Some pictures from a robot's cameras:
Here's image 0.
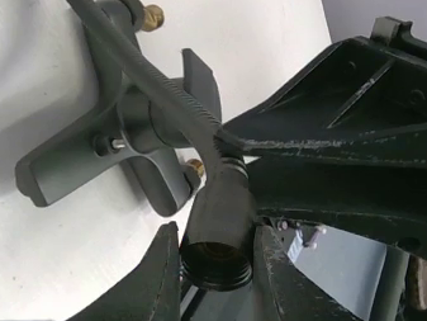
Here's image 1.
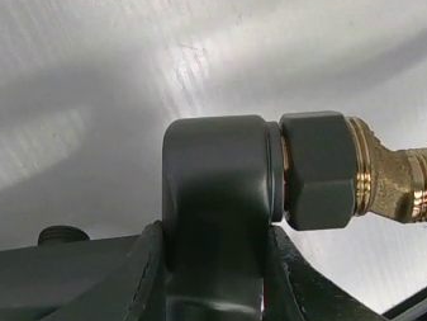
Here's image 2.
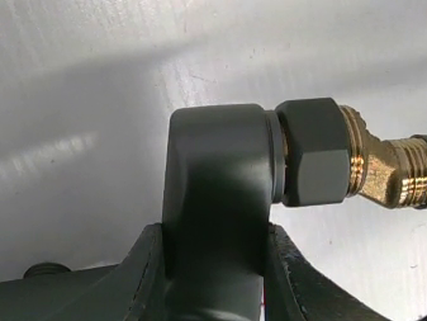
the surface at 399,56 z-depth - 22 centimetres
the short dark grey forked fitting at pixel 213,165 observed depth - 12 centimetres
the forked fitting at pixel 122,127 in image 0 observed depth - 35 centimetres
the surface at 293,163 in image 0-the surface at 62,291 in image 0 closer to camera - the surface at 293,163 in image 0
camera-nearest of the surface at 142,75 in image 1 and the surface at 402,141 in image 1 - the surface at 142,75 in image 1
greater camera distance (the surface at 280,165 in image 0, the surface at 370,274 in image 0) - the surface at 370,274 in image 0
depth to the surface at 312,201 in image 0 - 18 centimetres
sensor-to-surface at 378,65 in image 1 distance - 24 centimetres
